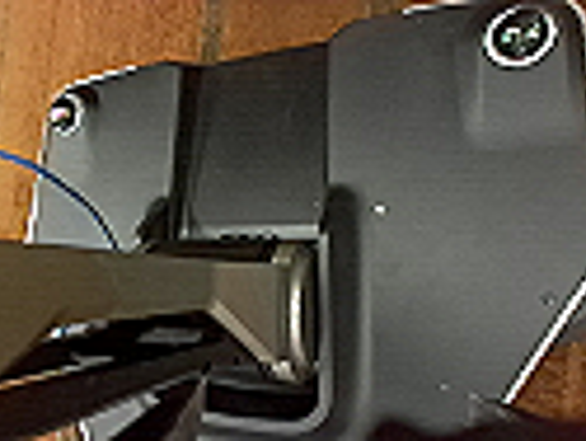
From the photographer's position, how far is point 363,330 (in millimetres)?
389

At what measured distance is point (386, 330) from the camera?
384 millimetres

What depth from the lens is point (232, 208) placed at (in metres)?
0.497

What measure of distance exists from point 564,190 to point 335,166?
0.198 meters

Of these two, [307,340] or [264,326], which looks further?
[307,340]

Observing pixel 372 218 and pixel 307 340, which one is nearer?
pixel 307 340

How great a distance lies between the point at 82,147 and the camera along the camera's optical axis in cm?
55.0

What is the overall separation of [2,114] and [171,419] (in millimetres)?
1170

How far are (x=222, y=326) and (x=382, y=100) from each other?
270 millimetres

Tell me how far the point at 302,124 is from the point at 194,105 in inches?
6.01

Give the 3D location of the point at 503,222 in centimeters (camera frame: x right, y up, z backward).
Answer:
(18.3, -0.2, -37.9)

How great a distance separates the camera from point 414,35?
424 mm

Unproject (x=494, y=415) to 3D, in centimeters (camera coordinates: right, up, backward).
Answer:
(5.0, -4.9, -10.8)

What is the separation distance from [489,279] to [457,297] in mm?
32

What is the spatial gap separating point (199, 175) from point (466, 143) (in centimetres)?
29.8

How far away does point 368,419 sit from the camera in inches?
14.73

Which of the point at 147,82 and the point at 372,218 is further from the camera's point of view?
the point at 147,82

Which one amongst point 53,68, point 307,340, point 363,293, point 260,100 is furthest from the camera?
point 53,68

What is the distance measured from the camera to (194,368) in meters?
0.254

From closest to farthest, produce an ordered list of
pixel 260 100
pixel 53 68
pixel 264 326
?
pixel 264 326 → pixel 260 100 → pixel 53 68

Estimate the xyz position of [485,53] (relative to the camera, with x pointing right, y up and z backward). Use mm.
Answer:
(177, 155, -402)

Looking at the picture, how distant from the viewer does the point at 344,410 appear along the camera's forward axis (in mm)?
380

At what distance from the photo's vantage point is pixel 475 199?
38.9 cm
